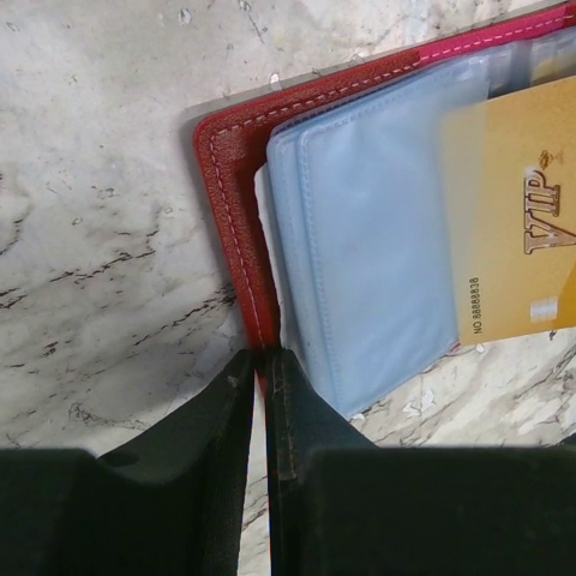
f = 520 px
With respect to the gripper, is the gold-yellow credit card at pixel 541,252 located on the left or on the right?
a: right
b: left
a
